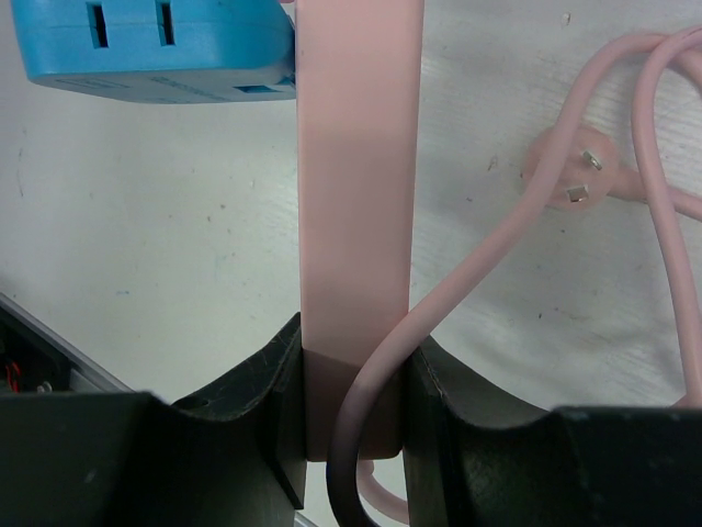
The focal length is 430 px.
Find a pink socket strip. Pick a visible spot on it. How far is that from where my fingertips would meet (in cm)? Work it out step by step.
Where the fingertips would meet: at (355, 322), depth: about 14.9 cm
Pink socket strip: at (359, 48), depth: about 9.2 cm
Ahead = object depth - fingertip depth = 9.2 - 14.9 = -5.7 cm
Right of the fingertips: about 0.1 cm
Down from the fingertips: about -6.6 cm
Distance = sqrt(ahead^2 + right^2 + down^2) = sqrt((-5.7)^2 + 0.1^2 + (-6.6)^2) = 8.7 cm
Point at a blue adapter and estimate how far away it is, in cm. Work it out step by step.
Position in the image: (161, 52)
Opposite edges: (22, 52), (293, 52)
Span in pixels = 293 - 22 = 271 px
Physical span: about 5.3 cm
Depth = focal length * physical span / span in pixels = 430 * 5.3 / 271 = 8.4 cm
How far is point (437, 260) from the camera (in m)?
0.226
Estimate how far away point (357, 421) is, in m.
0.106
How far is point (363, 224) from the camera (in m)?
0.102
